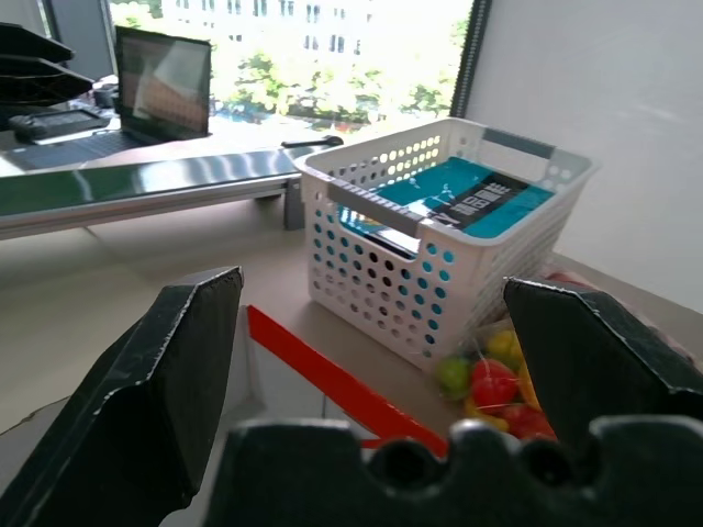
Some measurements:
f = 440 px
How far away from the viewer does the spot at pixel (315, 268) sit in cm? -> 37.7 centimeters
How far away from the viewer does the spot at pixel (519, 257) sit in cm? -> 32.7 centimeters
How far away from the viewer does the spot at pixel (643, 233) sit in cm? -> 61.3 centimeters
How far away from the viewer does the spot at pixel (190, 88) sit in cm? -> 84.8 centimeters
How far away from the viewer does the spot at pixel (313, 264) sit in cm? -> 37.6 centimeters
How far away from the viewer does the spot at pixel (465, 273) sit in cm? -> 27.5 centimeters
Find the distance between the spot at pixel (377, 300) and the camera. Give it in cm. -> 33.9 centimeters
